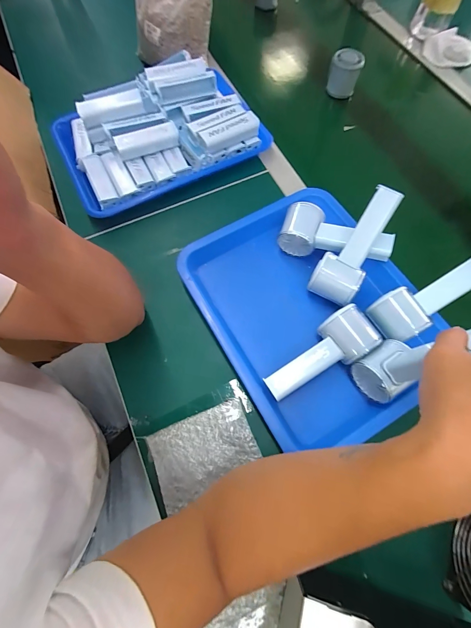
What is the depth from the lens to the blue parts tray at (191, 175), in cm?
50.8
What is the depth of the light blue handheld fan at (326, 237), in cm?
42.6
